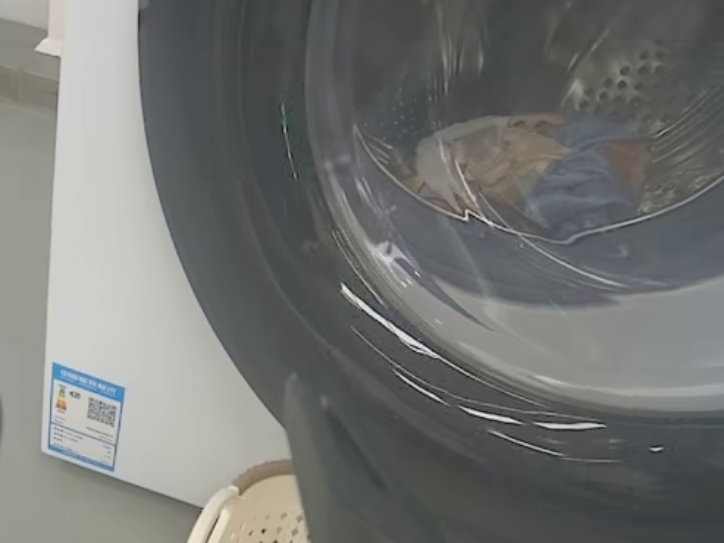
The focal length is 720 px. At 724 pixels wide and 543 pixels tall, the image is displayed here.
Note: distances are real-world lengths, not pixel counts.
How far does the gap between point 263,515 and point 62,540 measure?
0.580 feet

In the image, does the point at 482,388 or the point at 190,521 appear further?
the point at 190,521

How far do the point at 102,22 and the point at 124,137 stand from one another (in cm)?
7.1

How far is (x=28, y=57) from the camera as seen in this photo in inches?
44.09

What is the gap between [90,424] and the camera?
570mm

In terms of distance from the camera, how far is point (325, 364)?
0.453 m

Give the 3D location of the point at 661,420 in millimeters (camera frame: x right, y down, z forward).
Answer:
(170, 88, 480)

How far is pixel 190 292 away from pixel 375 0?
0.218 m

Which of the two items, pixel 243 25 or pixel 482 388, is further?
pixel 482 388

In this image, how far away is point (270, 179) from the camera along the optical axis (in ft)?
1.377

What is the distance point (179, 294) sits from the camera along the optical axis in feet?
1.591

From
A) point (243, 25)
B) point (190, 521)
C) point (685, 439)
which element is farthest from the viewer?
point (190, 521)

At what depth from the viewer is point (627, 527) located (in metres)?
0.461

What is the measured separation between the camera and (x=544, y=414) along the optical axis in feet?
1.576

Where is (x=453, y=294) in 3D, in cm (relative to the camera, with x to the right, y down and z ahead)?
(5.4, 1.4, 48.3)

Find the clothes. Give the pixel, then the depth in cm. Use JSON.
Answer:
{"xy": [530, 176], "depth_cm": 53.7}

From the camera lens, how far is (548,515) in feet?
1.530

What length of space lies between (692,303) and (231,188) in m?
0.279
